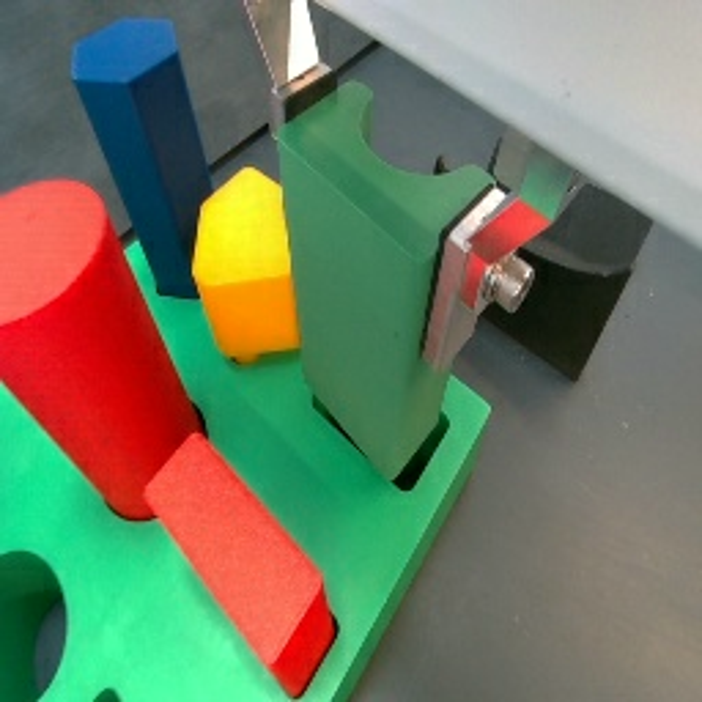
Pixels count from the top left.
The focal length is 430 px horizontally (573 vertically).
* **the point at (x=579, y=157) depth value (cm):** 6.6
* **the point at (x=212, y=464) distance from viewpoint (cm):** 14.9
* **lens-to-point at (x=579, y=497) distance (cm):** 24.1
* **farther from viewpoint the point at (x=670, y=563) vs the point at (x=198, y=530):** point at (x=670, y=563)
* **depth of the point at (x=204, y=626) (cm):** 17.3
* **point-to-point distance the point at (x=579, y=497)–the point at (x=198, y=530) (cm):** 20.9
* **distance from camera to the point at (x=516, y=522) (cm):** 23.6
